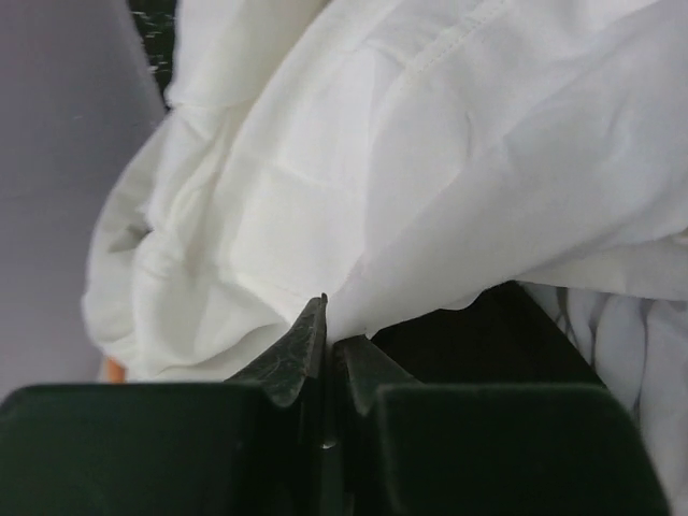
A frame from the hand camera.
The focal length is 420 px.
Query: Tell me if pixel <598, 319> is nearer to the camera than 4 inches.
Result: No.
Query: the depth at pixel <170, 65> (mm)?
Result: Looking through the camera, pixel <170, 65> is about 486 millimeters away.
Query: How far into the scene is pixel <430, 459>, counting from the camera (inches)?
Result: The depth of pixel <430, 459> is 1.2 inches.
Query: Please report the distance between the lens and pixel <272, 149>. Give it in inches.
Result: The camera sees pixel <272, 149> at a depth of 8.5 inches.
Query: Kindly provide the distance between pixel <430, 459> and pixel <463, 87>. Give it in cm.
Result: Pixel <430, 459> and pixel <463, 87> sit about 15.6 centimeters from each other.
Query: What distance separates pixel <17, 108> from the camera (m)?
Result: The camera is separated from pixel <17, 108> by 0.421 meters.
